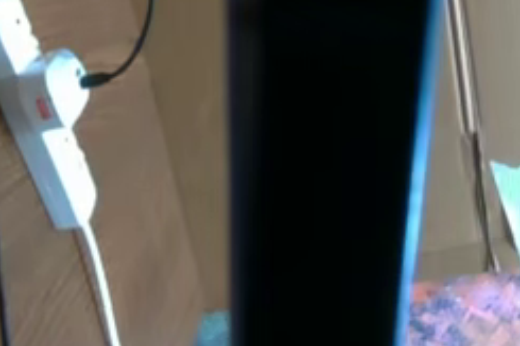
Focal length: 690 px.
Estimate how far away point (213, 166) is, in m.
1.028
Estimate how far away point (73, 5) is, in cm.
72.7
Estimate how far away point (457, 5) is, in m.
0.951
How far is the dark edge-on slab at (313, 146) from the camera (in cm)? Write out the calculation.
True size ~ 1.3 cm
Opposite edges: (230, 146), (425, 146)
Size in the image = 425 - 230 = 195 px
Distance = focal length * true size / size in the image = 690 * 1.3 / 195 = 4.6 cm
